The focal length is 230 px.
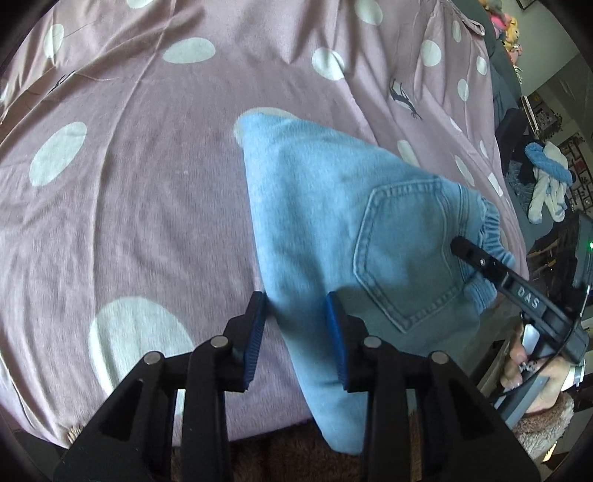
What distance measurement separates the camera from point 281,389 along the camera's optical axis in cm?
11.4

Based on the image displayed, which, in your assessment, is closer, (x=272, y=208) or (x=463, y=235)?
(x=272, y=208)

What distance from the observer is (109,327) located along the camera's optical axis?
8.7 cm

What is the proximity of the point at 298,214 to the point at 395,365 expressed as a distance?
3.74 inches

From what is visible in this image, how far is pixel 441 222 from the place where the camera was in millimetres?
158

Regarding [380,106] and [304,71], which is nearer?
[304,71]

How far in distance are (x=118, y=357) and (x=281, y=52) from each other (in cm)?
36.3

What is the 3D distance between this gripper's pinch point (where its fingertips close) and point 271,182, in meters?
0.072

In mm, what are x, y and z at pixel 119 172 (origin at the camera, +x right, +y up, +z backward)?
(-122, 48, -117)

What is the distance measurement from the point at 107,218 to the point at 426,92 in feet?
1.952

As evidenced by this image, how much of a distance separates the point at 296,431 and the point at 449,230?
195mm

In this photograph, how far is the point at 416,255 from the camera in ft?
0.485

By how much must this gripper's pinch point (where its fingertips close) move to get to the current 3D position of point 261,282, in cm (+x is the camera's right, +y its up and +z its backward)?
(-2.0, 1.2, 0.0)

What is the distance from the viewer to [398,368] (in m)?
0.062

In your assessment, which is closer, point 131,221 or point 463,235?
point 131,221

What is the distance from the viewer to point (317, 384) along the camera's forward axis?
110 mm

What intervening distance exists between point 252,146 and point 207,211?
5.3 centimetres

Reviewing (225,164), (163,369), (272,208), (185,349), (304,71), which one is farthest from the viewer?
(304,71)

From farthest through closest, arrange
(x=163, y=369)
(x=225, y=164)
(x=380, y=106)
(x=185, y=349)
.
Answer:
(x=380, y=106) > (x=225, y=164) > (x=185, y=349) > (x=163, y=369)

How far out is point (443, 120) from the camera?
387 millimetres

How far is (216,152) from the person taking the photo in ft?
0.493

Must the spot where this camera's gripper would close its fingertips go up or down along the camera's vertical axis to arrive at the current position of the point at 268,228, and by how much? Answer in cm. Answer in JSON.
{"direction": "up", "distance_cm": 4.3}

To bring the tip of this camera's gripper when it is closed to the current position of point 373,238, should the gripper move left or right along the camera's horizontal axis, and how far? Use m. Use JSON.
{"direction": "right", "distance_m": 0.048}

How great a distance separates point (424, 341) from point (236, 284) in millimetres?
136

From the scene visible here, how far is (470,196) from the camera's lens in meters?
0.160

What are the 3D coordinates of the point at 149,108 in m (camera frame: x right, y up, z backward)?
(-0.128, 0.117, -0.142)

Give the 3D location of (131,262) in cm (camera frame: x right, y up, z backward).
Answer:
(-9.4, -1.1, -10.5)
